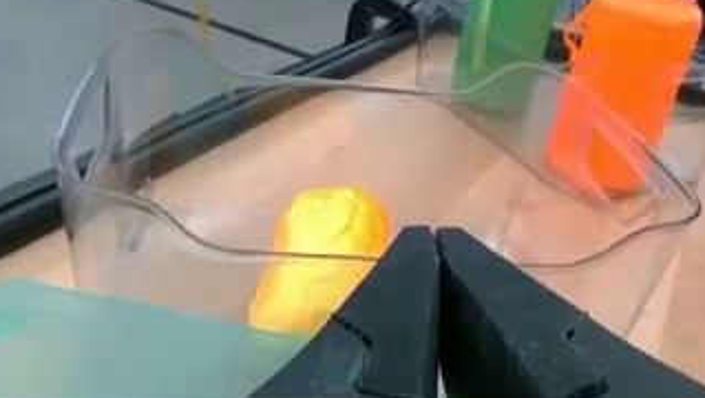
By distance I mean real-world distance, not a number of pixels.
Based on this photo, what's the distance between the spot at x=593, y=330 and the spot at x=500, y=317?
about 0.9 cm
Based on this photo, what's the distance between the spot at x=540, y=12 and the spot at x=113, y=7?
about 276.3 cm
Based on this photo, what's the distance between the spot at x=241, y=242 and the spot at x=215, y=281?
about 10.0 cm
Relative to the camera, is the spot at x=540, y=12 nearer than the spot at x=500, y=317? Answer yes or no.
no
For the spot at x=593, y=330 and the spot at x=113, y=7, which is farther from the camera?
the spot at x=113, y=7
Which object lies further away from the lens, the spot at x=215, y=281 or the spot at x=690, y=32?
the spot at x=690, y=32
